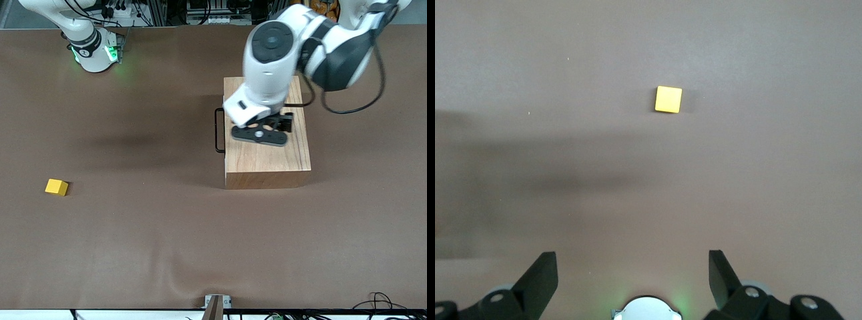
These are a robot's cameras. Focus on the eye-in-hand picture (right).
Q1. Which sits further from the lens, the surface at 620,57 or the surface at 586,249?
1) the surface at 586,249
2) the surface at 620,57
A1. 1)

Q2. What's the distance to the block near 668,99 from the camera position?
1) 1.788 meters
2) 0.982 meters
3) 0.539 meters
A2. 3)

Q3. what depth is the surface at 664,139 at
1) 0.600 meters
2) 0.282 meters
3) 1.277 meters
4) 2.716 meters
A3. 1)

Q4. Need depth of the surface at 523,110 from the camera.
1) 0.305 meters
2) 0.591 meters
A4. 2)

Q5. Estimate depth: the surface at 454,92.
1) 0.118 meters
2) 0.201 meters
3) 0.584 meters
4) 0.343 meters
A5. 3)

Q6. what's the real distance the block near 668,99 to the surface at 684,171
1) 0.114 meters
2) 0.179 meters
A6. 2)

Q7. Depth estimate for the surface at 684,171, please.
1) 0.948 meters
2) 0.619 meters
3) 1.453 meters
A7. 2)

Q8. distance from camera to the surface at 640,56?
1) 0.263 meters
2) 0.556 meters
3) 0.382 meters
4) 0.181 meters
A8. 2)

